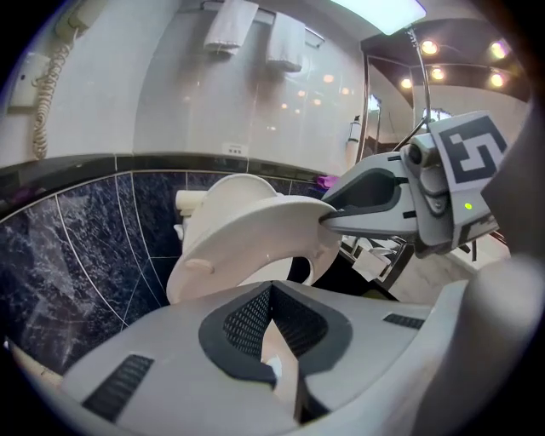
How much depth separates the surface at (179, 233) from the surface at (159, 286)? (in millimeters) Reply in plain English.
=> Approximately 154 mm.
Looking at this photo, what's the depth of the surface at (284, 123)? (in millimeters) Reply in plain English.
=> Its depth is about 487 mm.
Is the surface at (351, 133) less than 430 mm out from the lens? Write 1 for yes and 0 for no.
=> 0
Give the depth of the surface at (174, 236) relative to the camera. (in millimeters) Reply in plain English.
=> Around 500 mm.
Camera distance of the surface at (331, 295)? (in millimeters) Reply in plain English.
=> About 75 mm from the camera.
Depth to the surface at (231, 192), please. (in millimeters) Reply in plain English.
=> Looks like 342 mm.
Checking: how far is the surface at (331, 295) from the surface at (159, 286)? (in millimeters) Reply in plain English.
=> I get 868 mm.
